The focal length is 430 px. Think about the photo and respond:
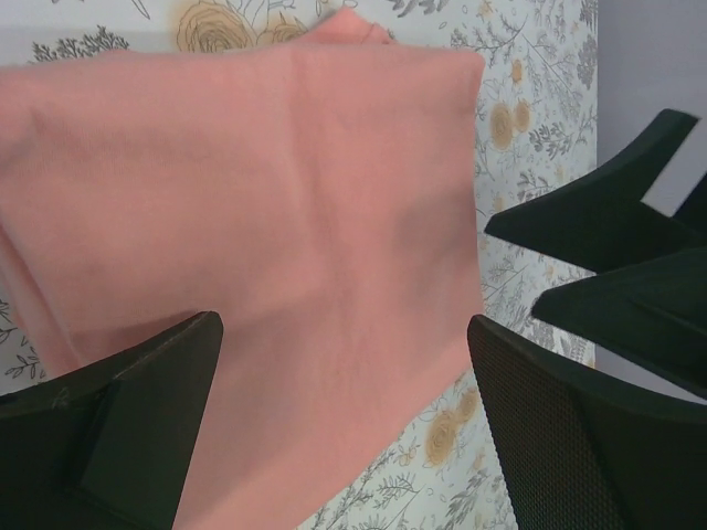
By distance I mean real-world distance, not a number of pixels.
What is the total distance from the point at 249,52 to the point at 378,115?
0.071 metres

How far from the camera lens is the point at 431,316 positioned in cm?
25.9

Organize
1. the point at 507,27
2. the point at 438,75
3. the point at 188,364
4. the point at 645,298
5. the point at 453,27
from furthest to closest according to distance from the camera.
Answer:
1. the point at 507,27
2. the point at 453,27
3. the point at 438,75
4. the point at 645,298
5. the point at 188,364

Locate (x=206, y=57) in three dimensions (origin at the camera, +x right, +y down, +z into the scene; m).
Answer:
(-0.049, -0.074, 0.151)

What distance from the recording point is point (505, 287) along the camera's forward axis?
399 mm

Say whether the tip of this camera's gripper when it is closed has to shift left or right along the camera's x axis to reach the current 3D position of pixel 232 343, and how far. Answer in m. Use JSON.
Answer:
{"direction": "left", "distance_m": 0.042}

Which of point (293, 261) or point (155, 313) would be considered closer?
point (155, 313)

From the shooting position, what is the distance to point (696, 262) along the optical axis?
165 mm

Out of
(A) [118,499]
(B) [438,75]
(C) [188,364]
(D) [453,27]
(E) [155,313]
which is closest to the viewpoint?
(A) [118,499]

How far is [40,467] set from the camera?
6.3 centimetres

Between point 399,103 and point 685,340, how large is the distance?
0.166 m

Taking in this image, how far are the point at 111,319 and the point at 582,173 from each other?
531 millimetres

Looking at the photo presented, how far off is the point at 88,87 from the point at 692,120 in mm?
276

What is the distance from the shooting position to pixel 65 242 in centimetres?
12.4

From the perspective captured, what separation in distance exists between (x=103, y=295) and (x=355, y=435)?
0.464 feet

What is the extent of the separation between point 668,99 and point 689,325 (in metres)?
0.460

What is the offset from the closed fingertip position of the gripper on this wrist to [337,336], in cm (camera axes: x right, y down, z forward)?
(-0.2, 1.4, 5.9)

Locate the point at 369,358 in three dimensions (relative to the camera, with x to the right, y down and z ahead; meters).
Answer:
(0.013, 0.046, 0.225)

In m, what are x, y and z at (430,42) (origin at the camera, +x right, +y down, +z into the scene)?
(0.058, -0.153, 0.291)

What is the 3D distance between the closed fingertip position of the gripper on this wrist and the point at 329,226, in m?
0.063

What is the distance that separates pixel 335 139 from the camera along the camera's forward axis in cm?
19.5

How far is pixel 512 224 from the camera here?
10.44 inches

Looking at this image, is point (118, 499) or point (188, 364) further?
point (188, 364)

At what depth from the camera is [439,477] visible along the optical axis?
1.158ft

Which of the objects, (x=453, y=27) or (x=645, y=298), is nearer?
(x=645, y=298)

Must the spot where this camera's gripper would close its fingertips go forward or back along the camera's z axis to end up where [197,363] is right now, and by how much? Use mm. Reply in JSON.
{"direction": "back", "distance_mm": 23}

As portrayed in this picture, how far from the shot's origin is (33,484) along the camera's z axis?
0.063 metres
